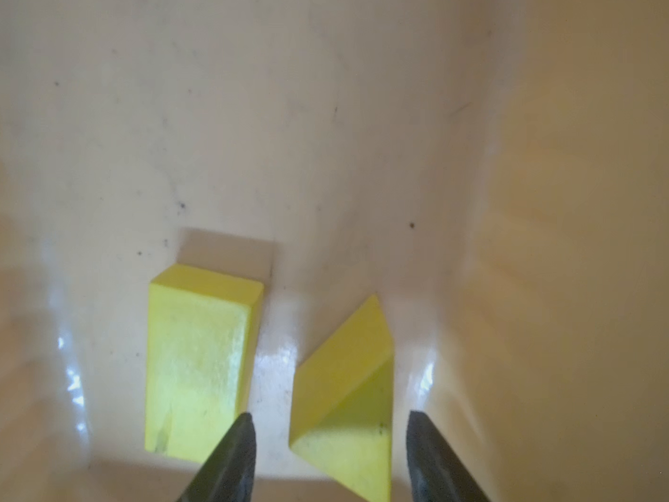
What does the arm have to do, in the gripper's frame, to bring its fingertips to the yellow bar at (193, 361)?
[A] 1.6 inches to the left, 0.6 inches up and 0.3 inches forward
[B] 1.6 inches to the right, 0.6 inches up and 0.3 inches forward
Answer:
[A]
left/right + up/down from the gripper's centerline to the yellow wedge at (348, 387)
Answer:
0.1 inches to the right and 0.7 inches up
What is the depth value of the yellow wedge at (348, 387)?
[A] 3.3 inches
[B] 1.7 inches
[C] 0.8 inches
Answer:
[A]
